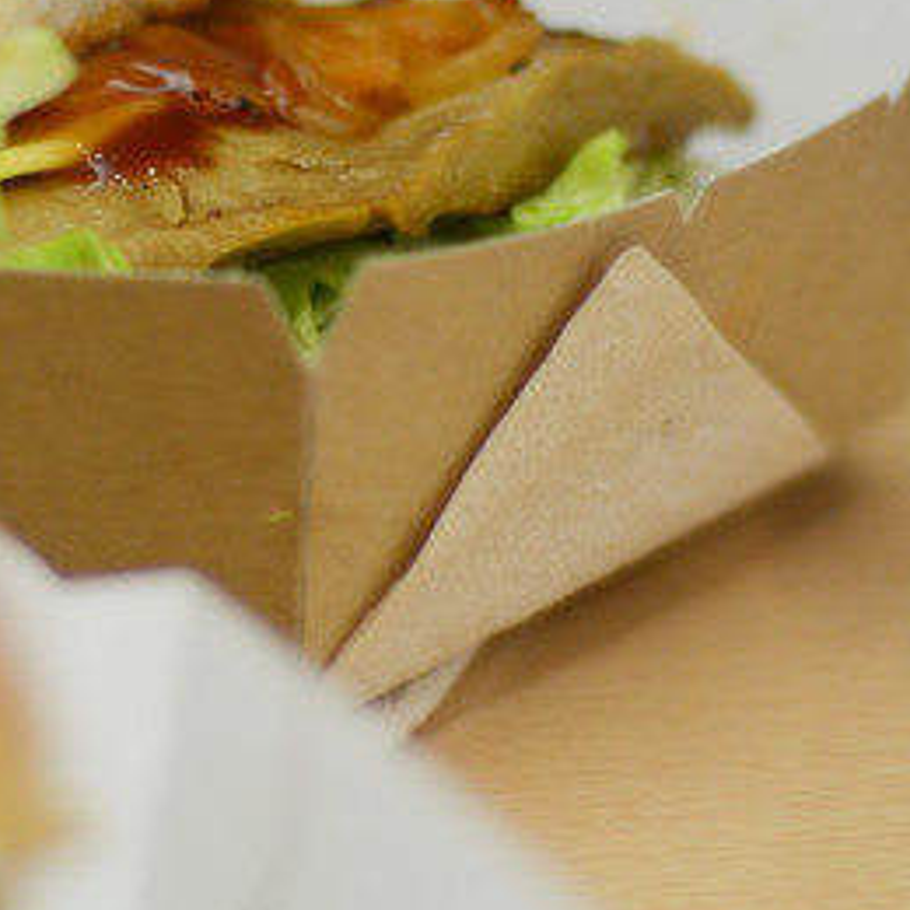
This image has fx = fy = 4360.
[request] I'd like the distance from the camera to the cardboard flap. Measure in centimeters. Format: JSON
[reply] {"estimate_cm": 42}
